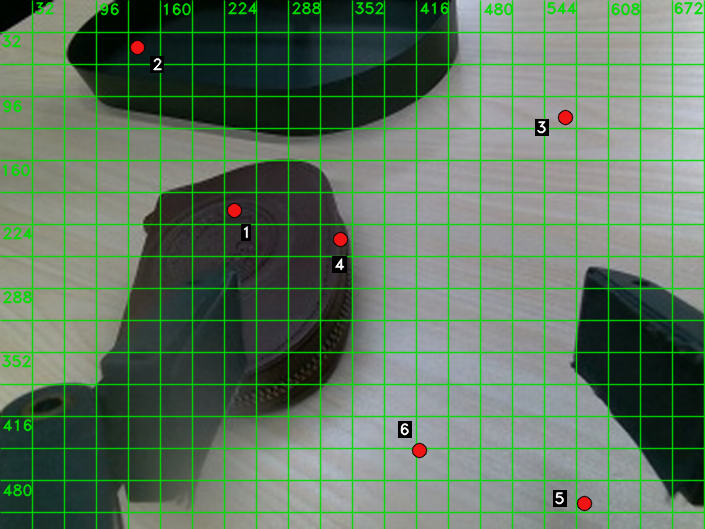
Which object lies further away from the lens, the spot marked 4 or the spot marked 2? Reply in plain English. The spot marked 2, it's more distant.
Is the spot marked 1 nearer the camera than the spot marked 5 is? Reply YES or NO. NO
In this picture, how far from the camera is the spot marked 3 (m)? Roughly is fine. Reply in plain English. About 0.22 metres from the camera.
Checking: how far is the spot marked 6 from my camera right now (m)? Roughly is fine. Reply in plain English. The depth is 0.15 metres.
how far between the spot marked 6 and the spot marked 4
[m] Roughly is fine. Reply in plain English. Roughly 0.08 metres in a straight line.
